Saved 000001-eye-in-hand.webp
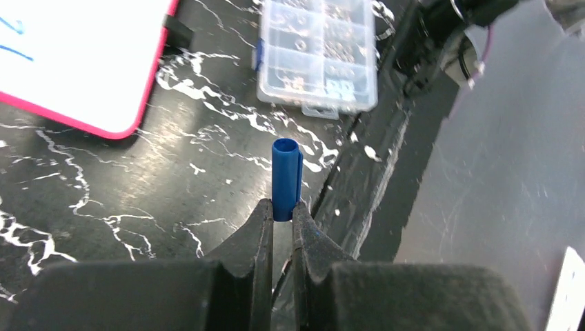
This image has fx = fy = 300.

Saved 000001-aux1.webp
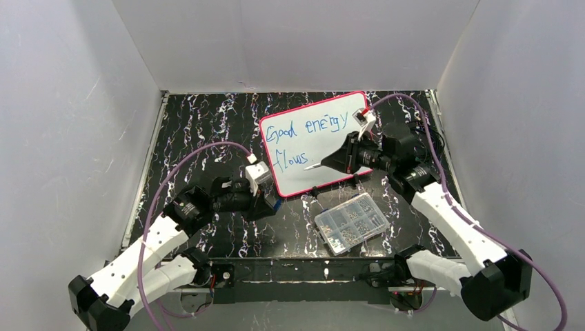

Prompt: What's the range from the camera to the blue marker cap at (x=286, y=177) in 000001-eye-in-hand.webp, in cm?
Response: 12.7 cm.

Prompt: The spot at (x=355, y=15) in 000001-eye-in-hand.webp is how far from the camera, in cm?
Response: 35.0 cm.

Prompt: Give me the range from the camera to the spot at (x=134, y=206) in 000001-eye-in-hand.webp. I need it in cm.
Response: 28.0 cm.

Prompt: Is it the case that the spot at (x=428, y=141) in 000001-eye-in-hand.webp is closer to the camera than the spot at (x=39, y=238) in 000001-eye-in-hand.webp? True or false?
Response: False.

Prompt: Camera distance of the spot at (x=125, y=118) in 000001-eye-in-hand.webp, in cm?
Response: 26.1 cm.

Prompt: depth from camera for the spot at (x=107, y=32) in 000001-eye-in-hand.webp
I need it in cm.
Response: 23.5 cm.

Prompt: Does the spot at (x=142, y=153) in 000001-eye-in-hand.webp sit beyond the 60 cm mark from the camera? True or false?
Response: False.

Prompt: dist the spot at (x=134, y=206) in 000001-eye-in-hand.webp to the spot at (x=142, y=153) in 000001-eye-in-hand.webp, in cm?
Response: 5.1 cm.

